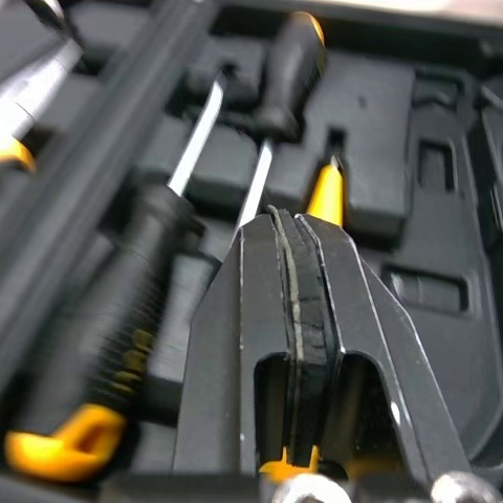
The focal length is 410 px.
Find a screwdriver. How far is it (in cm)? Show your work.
Location: (297, 60)
Edges: (255, 116), (297, 132)
Apparent span = √((297 − 255)² + (132 − 116)²) = 45 px
Physical span ≈ 1.9 cm
Distance from the camera = focal length × physical span ÷ apparent span = 410 × 1.9 ÷ 45 = 17.3 cm
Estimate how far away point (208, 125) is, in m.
0.170
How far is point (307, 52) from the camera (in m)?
0.192
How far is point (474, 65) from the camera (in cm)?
20.6
